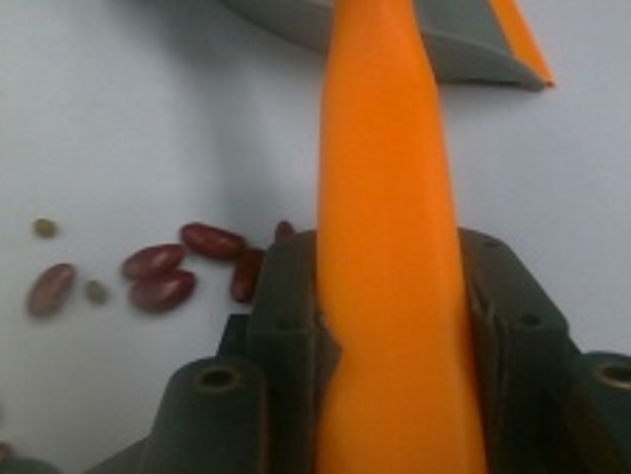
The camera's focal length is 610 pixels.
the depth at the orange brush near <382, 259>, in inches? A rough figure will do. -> 3 in
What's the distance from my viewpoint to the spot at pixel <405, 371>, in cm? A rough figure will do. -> 8 cm
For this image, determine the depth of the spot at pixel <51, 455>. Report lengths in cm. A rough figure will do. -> 13 cm
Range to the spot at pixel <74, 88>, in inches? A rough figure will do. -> 7 in
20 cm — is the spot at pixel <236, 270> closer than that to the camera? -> Yep
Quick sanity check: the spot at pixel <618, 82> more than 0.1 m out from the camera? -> Yep
